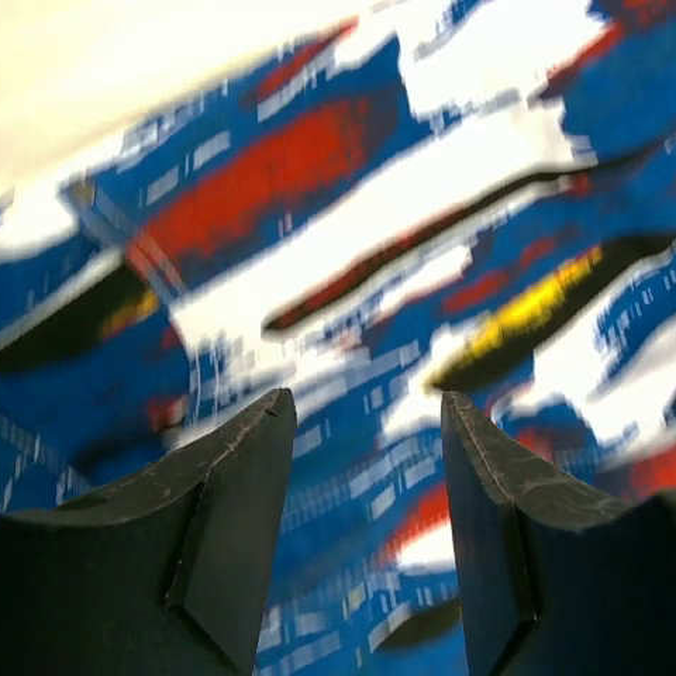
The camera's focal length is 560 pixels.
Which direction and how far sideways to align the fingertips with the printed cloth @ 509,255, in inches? 2.3 inches to the right
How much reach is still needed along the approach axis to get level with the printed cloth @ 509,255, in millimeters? About 98 millimeters
